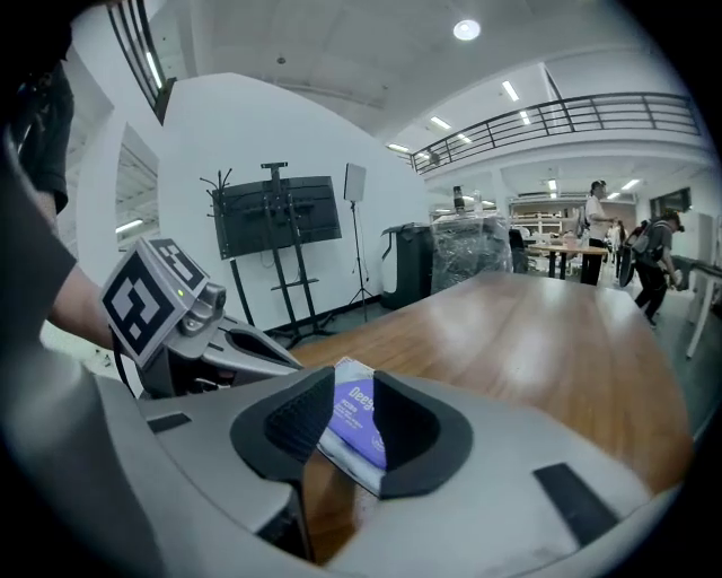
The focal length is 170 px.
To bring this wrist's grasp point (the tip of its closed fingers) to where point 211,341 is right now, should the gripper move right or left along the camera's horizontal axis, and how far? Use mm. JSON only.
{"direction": "left", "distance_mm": 118}

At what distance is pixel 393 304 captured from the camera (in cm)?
209.7

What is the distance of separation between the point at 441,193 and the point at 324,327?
17.765 feet

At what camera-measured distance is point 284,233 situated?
1416 millimetres

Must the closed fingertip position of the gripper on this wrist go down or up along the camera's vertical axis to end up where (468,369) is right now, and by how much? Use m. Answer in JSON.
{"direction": "down", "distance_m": 0.061}

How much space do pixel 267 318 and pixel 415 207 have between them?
2.750 metres

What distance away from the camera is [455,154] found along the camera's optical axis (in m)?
3.363

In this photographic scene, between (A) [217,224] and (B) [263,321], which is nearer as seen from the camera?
(A) [217,224]

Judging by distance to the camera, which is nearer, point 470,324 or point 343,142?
point 470,324

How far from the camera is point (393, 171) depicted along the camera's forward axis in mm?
2299

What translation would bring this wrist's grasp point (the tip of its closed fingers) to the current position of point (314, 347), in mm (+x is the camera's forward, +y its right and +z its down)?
(207, -78, 62)

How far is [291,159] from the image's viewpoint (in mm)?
1523

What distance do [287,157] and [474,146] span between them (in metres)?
4.318

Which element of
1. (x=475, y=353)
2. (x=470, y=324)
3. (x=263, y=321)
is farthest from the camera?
(x=263, y=321)

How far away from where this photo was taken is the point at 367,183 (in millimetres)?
2084

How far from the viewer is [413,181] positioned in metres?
2.567

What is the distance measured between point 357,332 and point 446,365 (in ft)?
0.606

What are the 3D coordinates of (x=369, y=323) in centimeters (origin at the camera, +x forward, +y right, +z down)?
(37.7, 2.5, 8.0)

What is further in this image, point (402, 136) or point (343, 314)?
point (402, 136)

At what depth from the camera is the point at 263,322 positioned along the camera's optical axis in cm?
165.8

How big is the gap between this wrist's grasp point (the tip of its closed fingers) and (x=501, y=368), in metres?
0.227

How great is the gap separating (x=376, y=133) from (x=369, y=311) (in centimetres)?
622.2

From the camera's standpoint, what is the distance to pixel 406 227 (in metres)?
1.696

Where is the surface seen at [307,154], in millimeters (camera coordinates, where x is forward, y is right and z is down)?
(1606, -579, -1520)

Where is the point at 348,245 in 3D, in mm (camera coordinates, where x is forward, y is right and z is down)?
(2067, -128, -521)

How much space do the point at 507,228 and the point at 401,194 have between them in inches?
70.62

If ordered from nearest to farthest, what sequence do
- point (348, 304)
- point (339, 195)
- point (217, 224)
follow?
1. point (217, 224)
2. point (339, 195)
3. point (348, 304)
